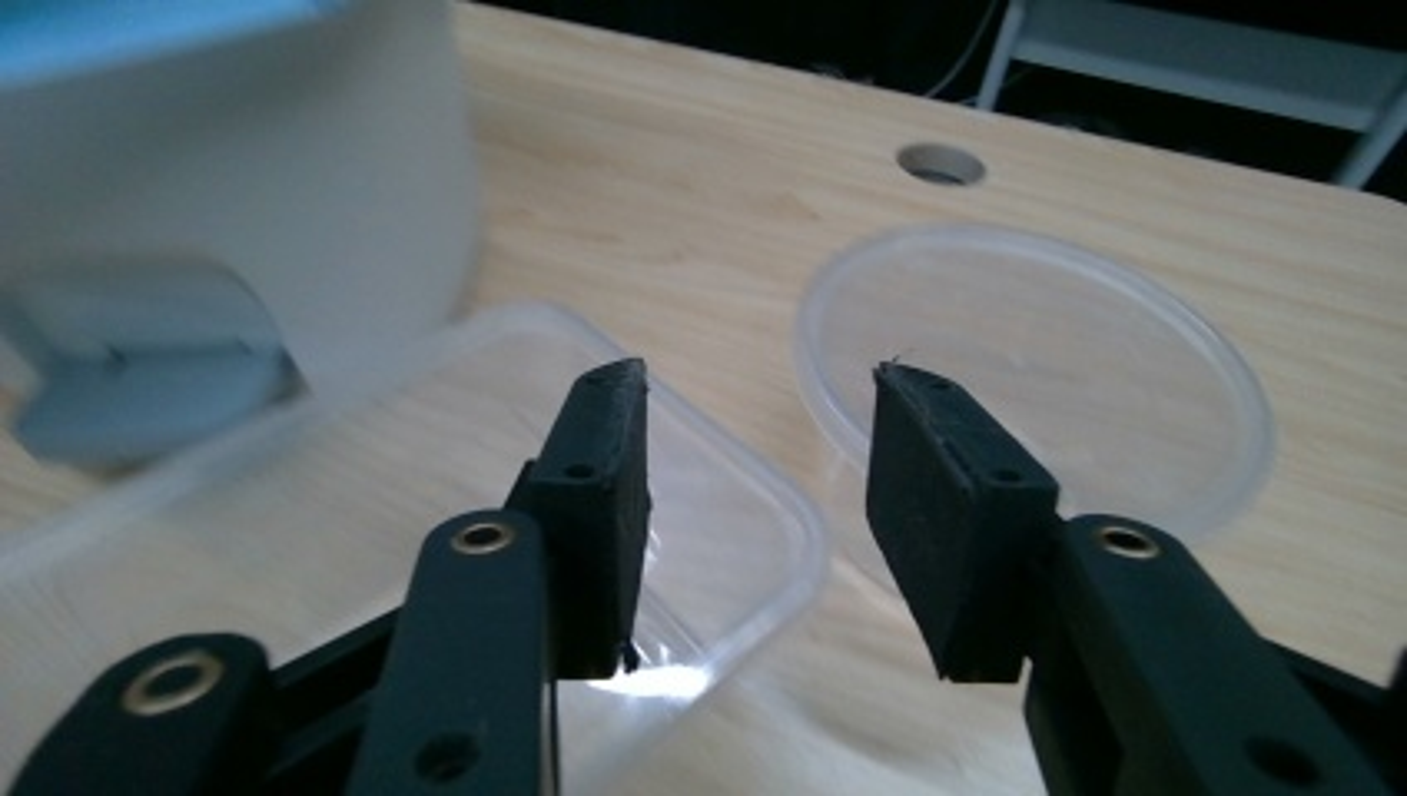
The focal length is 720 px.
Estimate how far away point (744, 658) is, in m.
0.197
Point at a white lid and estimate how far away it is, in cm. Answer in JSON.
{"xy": [1086, 356], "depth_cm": 21.4}
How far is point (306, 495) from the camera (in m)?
0.228
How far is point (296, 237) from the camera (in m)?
0.204
